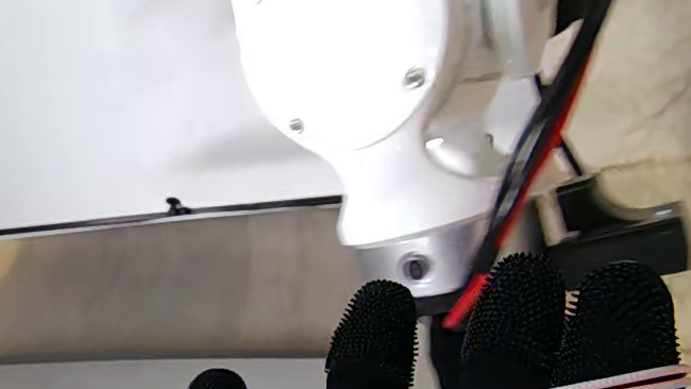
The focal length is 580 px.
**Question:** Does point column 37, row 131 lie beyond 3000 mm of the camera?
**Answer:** no

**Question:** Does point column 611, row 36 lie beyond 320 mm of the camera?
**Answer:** yes

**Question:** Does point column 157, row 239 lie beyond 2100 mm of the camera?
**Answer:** no

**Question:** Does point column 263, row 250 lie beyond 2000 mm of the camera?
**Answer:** no

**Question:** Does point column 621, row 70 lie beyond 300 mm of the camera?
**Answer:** yes

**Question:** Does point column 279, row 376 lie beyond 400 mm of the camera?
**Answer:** yes

